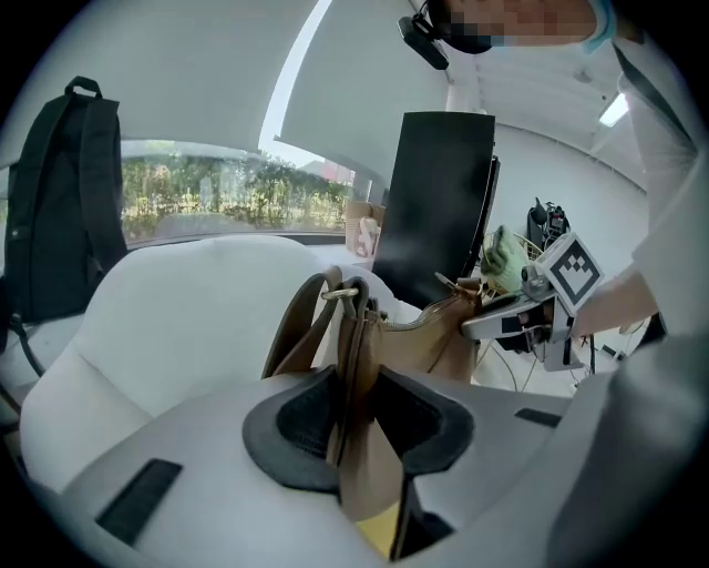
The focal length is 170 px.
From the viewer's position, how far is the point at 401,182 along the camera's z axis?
581 millimetres

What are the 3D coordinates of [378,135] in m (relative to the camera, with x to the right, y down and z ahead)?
(0.127, -0.802, 0.744)

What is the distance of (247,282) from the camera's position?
0.251m

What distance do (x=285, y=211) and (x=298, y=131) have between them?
362 mm

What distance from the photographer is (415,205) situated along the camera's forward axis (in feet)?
1.881

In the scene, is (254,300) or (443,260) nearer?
(254,300)

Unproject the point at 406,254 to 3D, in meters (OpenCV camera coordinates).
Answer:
(0.202, -0.107, 0.643)

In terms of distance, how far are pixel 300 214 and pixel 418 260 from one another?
611mm

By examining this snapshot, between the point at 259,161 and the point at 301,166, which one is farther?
the point at 301,166

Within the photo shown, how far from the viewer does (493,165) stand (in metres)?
0.597

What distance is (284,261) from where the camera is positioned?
0.313 m

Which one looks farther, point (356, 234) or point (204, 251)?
point (356, 234)

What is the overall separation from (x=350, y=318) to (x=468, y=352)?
0.176 metres

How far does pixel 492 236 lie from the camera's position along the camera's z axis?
2.333 feet

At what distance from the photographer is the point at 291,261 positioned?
32.6 centimetres

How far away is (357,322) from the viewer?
9.2cm

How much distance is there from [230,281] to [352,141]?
80.5 cm
